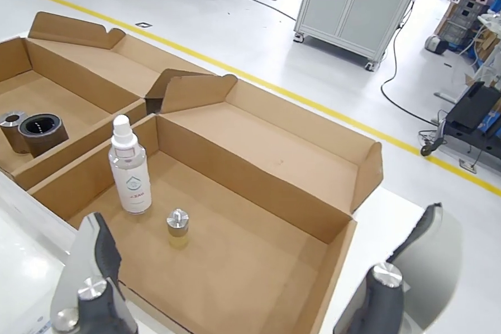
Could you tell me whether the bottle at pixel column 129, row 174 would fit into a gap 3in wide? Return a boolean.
True

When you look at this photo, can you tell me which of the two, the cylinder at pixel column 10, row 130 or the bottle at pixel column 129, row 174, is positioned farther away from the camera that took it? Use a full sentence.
In terms of distance to the camera, between the cylinder at pixel column 10, row 130 and the bottle at pixel column 129, row 174 the larger belongs to the cylinder.

